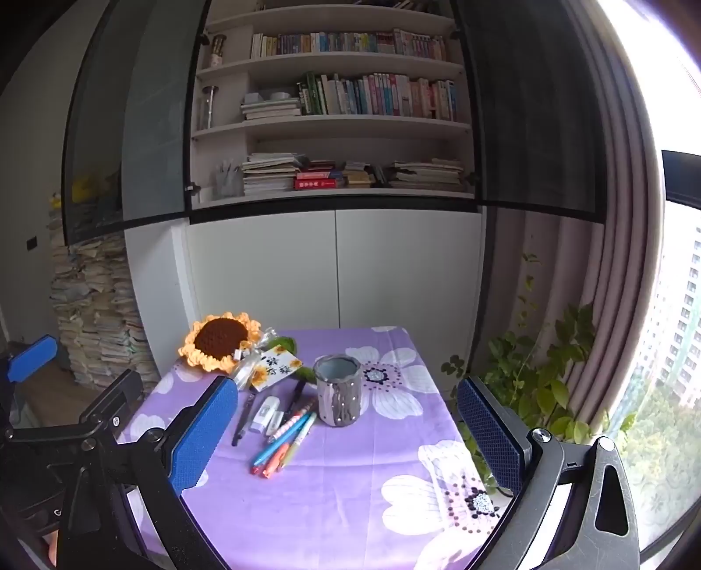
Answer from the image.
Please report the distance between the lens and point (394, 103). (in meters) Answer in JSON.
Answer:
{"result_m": 0.810}
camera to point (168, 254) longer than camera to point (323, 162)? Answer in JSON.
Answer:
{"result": false}
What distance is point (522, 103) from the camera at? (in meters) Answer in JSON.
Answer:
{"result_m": 0.512}
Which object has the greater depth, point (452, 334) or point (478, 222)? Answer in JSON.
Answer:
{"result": "point (452, 334)"}
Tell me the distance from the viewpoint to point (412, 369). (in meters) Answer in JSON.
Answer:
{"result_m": 0.539}
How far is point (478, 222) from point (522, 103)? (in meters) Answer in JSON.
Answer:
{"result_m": 0.459}
